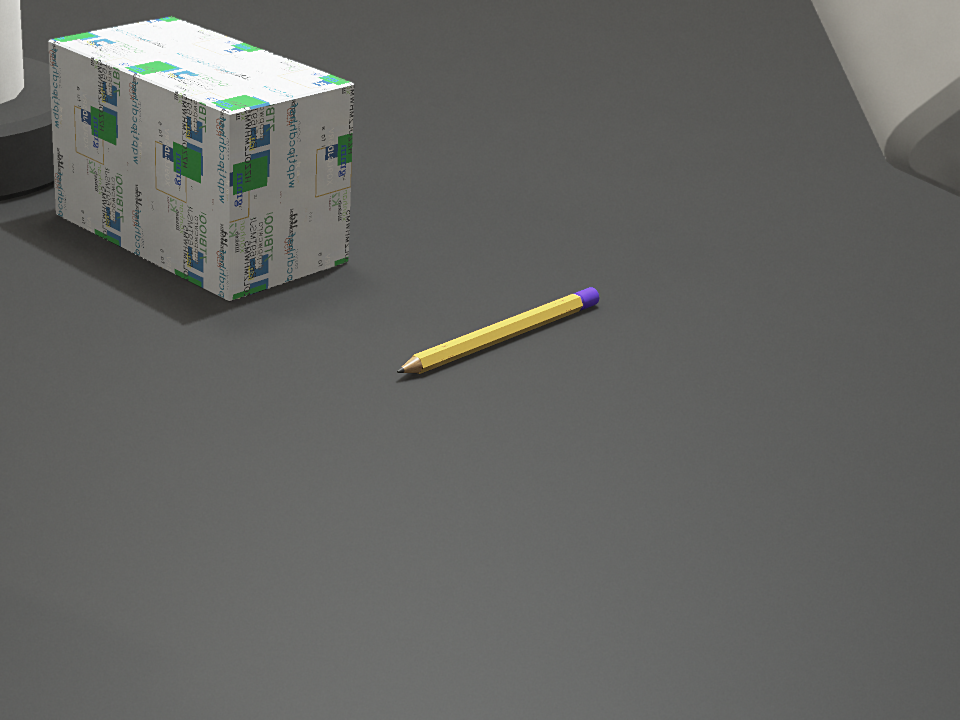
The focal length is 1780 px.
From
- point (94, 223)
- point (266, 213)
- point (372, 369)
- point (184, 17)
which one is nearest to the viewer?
point (372, 369)

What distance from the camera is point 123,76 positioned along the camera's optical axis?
71.5cm

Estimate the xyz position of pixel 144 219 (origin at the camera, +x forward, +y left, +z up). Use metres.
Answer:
(0.733, 0.138, 0.058)

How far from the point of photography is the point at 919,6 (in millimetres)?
328

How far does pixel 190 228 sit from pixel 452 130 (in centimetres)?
23.6

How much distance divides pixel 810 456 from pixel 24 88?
413 mm

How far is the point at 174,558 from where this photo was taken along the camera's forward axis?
21.30 inches

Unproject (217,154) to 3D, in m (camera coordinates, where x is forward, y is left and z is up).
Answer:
(0.687, 0.101, 0.079)

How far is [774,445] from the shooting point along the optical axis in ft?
2.07

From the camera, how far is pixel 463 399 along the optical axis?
2.123ft

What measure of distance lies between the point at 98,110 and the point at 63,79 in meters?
0.03

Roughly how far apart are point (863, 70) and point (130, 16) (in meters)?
0.80

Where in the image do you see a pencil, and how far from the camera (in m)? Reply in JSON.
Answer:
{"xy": [500, 332], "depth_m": 0.688}

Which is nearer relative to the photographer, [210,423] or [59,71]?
[210,423]

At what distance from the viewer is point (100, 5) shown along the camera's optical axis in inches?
42.69

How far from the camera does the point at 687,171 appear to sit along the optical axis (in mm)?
883

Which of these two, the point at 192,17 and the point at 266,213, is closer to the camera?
the point at 266,213

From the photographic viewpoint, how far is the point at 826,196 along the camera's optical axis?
2.832 ft
